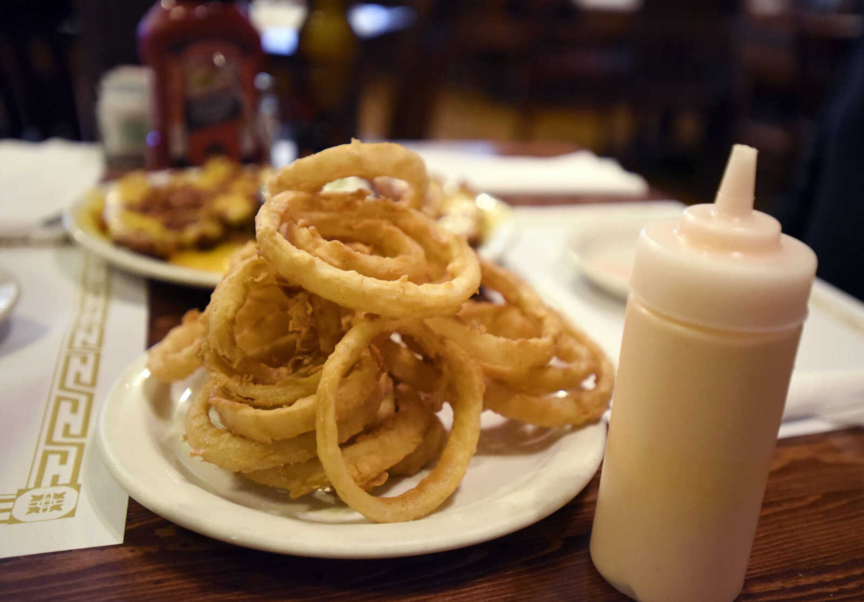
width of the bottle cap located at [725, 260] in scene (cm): 6
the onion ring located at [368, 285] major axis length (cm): 9
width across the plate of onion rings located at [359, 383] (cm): 22
